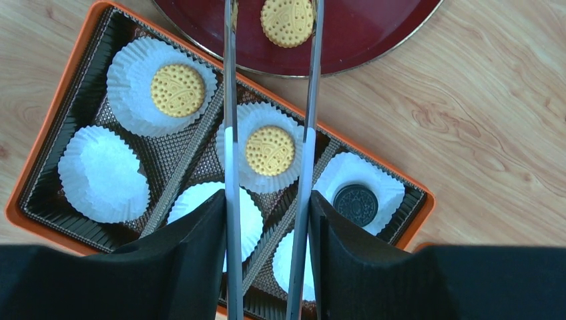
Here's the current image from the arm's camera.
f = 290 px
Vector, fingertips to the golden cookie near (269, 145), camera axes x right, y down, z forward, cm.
(-0.4, -3.2, 12.7)

